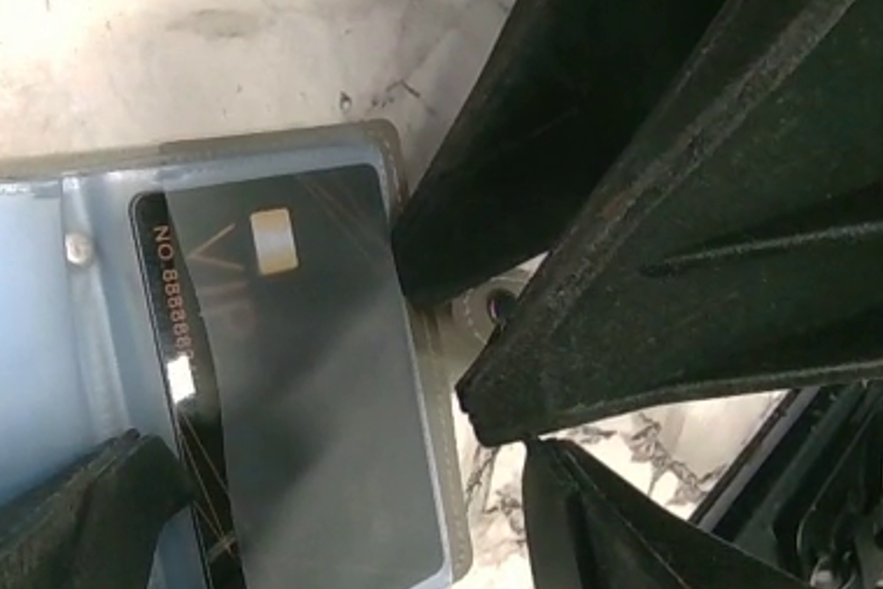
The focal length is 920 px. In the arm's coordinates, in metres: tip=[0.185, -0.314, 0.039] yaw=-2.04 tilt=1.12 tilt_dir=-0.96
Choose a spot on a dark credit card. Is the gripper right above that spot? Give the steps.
Dark credit card: at (273, 296)
Where the gripper would land: (271, 453)
Gap right in the picture ≈ 0.000 m
Gap up in the picture ≈ 0.027 m
Picture right, in the arm's axes = (cos(yaw), sin(yaw)) = (cos(-2.04), sin(-2.04)) = (-0.452, -0.892)
Picture up, in the arm's axes = (-sin(yaw), cos(yaw)) = (0.892, -0.452)
Move = gap right × picture right + gap up × picture up = 0.000 × (-0.452, -0.892) + 0.027 × (0.892, -0.452) = (0.024, -0.012) m
Goal = tip + move = (0.185, -0.314) + (0.024, -0.012) = (0.209, -0.326) m
Distance to move = √(0.024² + (-0.012)²) = 0.027 m
Lined up (within 0.02 m)? 0.027 ≥ 0.02, so no
